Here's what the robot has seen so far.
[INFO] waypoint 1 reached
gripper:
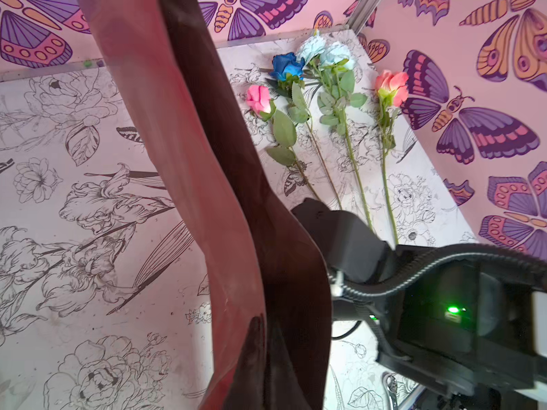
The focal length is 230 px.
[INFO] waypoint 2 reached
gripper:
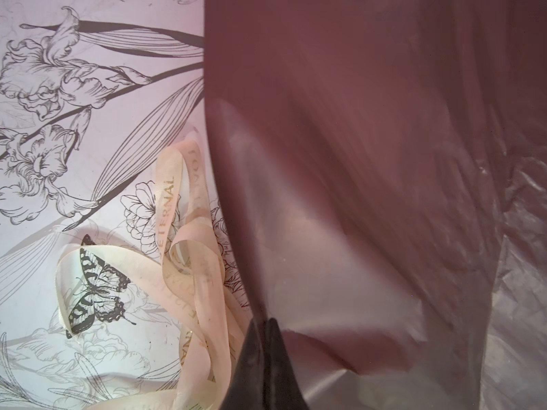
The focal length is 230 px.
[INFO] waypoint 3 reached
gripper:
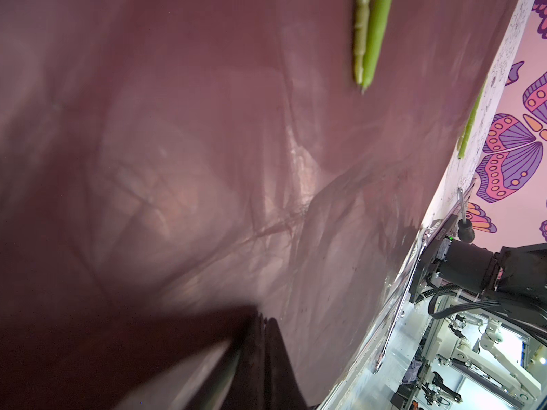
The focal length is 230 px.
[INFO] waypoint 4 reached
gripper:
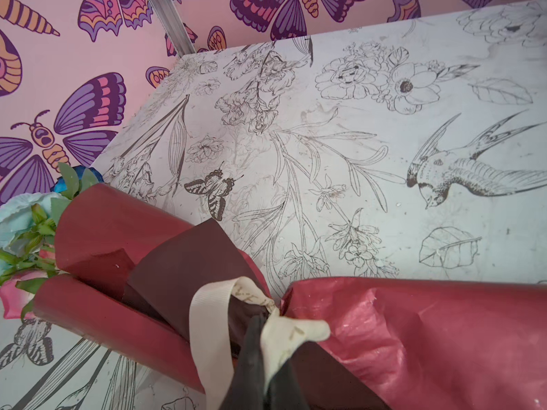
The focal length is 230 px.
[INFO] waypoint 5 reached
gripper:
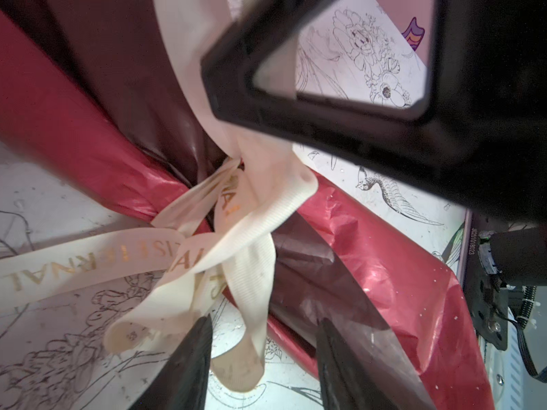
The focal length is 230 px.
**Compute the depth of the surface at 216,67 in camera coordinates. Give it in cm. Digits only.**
6.3

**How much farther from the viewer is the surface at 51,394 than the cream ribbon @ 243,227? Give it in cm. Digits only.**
2.4

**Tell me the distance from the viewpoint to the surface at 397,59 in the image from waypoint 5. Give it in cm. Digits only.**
38.2

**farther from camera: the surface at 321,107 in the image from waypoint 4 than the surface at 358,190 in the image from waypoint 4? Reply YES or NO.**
YES

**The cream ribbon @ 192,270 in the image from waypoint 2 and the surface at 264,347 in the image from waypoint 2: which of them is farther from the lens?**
cream ribbon @ 192,270 in the image from waypoint 2

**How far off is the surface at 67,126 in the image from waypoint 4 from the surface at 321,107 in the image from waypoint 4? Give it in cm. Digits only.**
46.1

